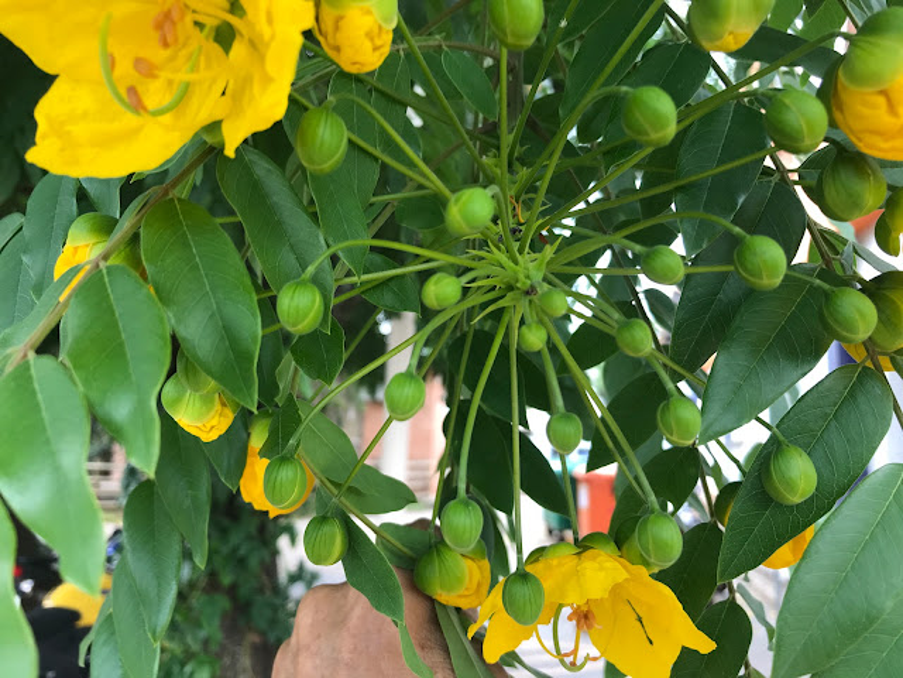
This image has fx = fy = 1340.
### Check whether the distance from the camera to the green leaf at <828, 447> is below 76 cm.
Yep.

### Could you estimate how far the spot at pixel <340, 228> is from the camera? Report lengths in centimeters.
30.6 cm from the camera.

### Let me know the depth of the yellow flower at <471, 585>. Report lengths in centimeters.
It's roughly 36.8 cm from the lens.

